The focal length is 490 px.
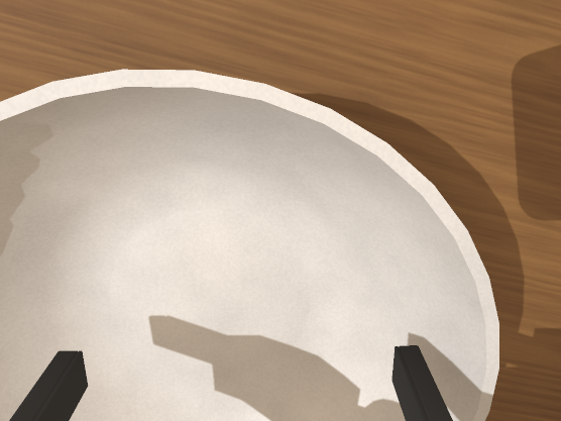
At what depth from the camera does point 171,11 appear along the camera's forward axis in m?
0.122

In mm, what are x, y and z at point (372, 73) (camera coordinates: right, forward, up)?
(24, 127, 36)

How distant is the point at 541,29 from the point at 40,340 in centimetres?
16.2

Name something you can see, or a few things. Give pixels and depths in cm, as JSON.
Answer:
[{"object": "bowl", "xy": [214, 274], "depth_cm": 14.6}]

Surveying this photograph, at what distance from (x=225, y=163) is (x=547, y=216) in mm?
95

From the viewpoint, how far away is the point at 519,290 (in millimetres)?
152

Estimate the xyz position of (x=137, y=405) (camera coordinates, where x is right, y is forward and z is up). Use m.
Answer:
(-0.047, 0.159, -0.064)

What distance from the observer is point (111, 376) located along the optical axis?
0.516 feet

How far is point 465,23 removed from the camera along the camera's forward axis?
0.401 ft

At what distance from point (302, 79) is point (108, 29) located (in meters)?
0.050

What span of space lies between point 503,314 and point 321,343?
60 mm

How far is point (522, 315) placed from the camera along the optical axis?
15.5 cm

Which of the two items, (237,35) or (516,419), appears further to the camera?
(516,419)

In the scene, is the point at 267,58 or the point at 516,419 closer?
the point at 267,58

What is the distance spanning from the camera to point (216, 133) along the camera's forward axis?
0.114 m

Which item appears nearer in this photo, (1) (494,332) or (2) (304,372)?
(1) (494,332)

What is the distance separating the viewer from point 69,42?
0.411 ft

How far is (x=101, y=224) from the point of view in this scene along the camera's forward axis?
139mm
